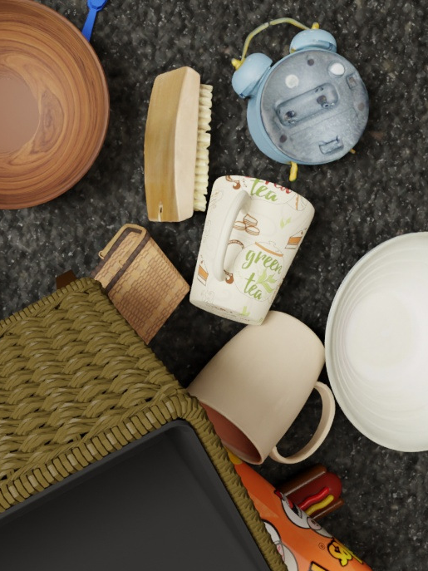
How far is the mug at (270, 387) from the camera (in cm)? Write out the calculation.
Edge pixels: (233, 336), (312, 453)
Real size across the view ≈ 11.3 cm
Apparent size = sqrt((312 - 233)^2 + (453 - 336)^2) = 141 px
Focal length ≈ 760 px
Distance = focal length * real size / apparent size = 760 * 11.3 / 141 = 60.9 cm
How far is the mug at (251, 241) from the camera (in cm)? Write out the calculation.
Edge pixels: (269, 181), (224, 318)
Real size across the view ≈ 10.8 cm
Apparent size = sqrt((269 - 224)^2 + (318 - 181)^2) = 144 px
Distance = focal length * real size / apparent size = 760 * 10.8 / 144 = 57.0 cm
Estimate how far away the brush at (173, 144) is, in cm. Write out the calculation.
Edge pixels: (180, 67), (173, 222)
Real size across the view ≈ 12.3 cm
Apparent size = sqrt((180 - 173)^2 + (222 - 67)^2) = 155 px
Distance = focal length * real size / apparent size = 760 * 12.3 / 155 = 60.3 cm
